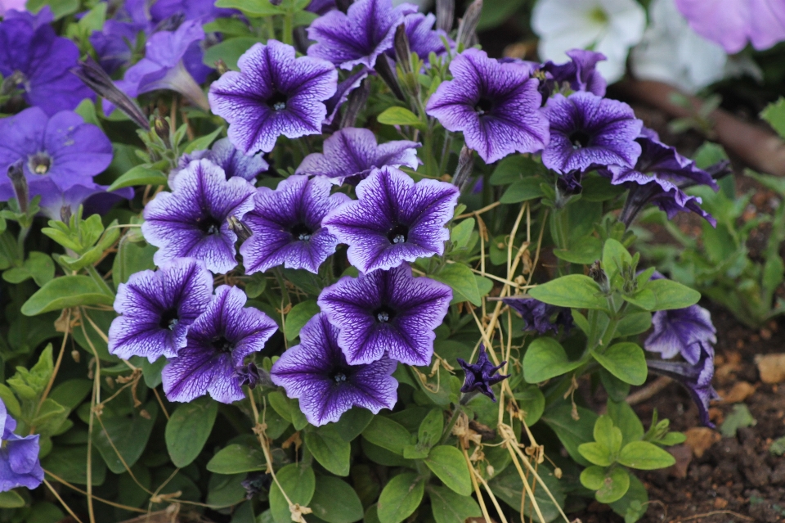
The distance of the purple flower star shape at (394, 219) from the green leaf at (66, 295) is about 6.7 in.
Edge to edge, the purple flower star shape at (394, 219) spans 2.2 in.
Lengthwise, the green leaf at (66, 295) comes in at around 1.7 in.
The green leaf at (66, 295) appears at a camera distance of 23.0 in.
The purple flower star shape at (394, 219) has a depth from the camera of 20.9 in.
